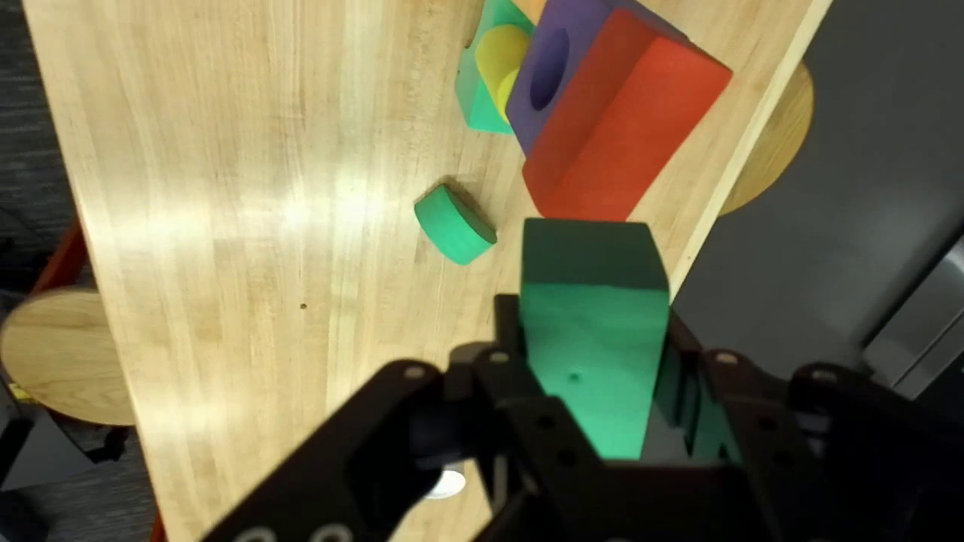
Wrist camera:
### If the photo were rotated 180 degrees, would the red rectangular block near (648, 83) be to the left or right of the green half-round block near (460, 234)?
left

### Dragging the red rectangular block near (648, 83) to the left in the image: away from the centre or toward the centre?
toward the centre

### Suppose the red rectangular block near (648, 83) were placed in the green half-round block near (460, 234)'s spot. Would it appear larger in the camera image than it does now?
no

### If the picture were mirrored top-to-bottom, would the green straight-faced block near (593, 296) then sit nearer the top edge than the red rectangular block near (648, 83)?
yes

